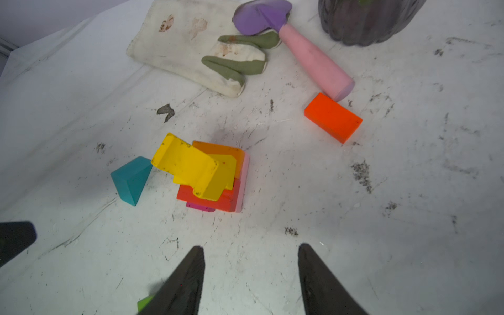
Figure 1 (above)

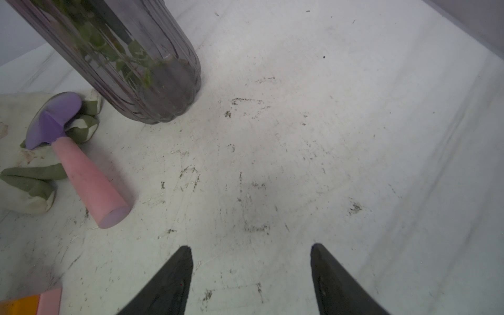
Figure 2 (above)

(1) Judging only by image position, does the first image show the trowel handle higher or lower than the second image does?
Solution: Higher.
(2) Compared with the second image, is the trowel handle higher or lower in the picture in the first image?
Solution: Higher.
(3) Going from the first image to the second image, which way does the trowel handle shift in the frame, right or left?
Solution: Left.
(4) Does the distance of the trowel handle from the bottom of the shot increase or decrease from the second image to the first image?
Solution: Increase.
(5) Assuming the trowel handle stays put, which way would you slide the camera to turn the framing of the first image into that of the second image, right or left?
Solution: Right.
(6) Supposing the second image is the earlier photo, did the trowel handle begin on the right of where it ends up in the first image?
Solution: No.
